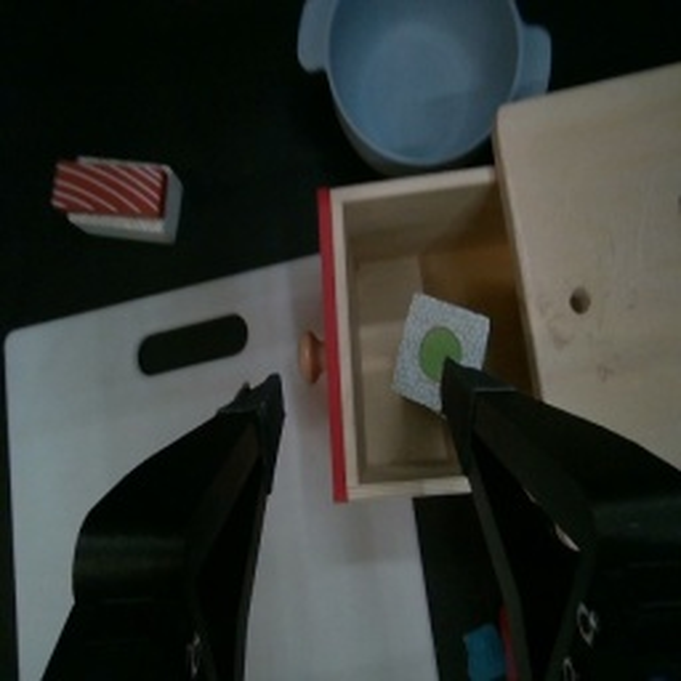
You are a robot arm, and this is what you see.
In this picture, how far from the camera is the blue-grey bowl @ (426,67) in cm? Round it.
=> About 33 cm
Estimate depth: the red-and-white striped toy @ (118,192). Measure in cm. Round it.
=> About 31 cm
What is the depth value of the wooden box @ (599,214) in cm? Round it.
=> About 19 cm
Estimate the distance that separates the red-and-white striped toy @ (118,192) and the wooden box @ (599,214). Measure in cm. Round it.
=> About 31 cm
